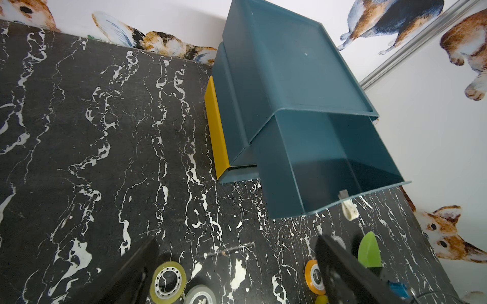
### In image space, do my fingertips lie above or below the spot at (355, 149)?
Below

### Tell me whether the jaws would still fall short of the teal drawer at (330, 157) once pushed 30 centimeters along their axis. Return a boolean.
False

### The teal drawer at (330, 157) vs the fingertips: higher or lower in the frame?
Higher

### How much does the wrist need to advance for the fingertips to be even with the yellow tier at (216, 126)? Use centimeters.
25.3 centimeters

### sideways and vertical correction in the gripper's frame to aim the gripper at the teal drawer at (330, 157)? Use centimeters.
Right 14.7 centimeters, then down 4.8 centimeters

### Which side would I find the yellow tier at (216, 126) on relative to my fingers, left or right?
Left

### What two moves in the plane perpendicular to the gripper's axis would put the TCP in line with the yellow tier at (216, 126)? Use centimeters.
Left 4.2 centimeters, then down 2.6 centimeters

